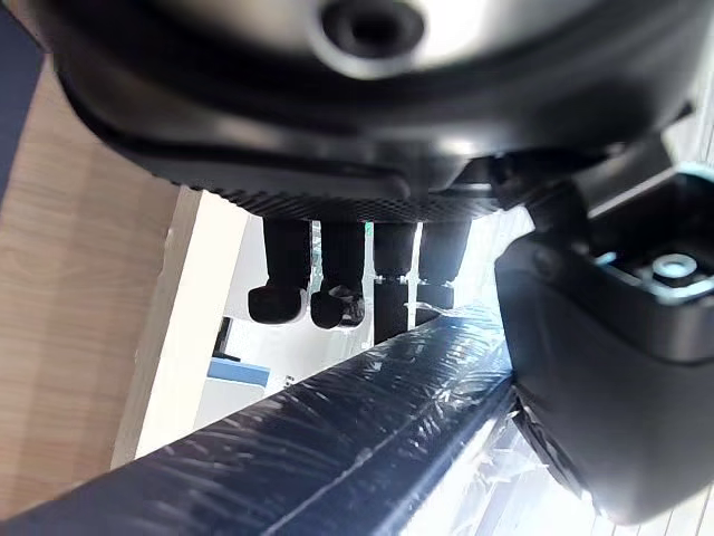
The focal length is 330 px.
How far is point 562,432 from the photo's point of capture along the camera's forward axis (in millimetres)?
79

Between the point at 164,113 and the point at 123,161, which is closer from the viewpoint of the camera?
the point at 164,113

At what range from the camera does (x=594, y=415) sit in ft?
0.212

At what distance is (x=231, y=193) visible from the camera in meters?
0.069

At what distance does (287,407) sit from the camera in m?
0.066

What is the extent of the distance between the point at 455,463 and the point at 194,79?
71mm

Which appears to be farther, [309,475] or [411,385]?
[411,385]

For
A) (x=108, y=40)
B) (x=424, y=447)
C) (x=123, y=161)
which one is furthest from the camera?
(x=123, y=161)

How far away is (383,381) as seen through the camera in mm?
79

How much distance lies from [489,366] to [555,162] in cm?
5.8

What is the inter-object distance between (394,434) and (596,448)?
0.147 feet

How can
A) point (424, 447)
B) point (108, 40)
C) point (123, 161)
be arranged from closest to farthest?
point (108, 40)
point (424, 447)
point (123, 161)

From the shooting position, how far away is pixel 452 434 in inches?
2.50

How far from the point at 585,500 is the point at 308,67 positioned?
10.7 centimetres

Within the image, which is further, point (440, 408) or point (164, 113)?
point (440, 408)

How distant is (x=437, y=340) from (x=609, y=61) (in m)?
0.080

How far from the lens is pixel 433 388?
0.078 m

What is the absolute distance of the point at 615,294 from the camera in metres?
0.048

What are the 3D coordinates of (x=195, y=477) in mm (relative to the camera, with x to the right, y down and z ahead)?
(-27, 29, 51)

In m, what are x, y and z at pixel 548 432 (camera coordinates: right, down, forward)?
(0.046, 0.038, 0.086)

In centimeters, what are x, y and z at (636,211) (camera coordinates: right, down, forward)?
(3.9, -1.1, 4.9)

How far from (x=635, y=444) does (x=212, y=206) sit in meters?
0.288

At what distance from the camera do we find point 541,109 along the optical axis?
0.042 meters
